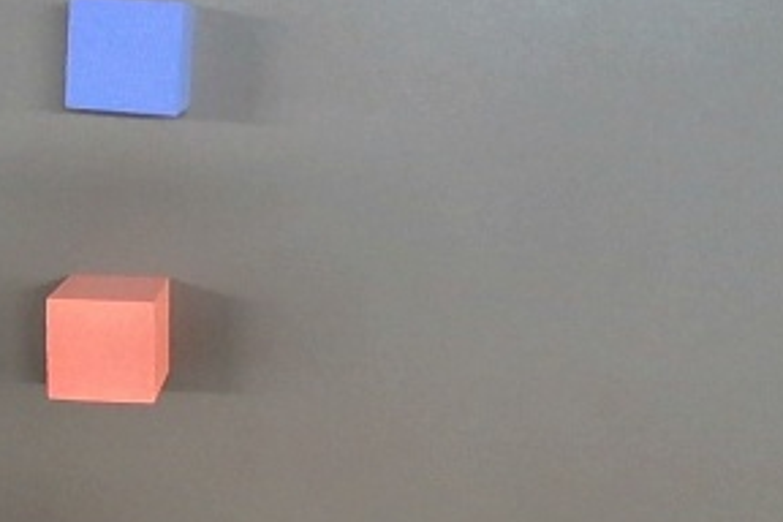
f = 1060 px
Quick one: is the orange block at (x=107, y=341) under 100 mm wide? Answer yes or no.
Yes

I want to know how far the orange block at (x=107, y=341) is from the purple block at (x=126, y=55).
Approximately 0.159 m

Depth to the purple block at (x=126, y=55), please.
Approximately 0.561 m

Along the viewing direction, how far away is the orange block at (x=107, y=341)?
Approximately 0.595 m

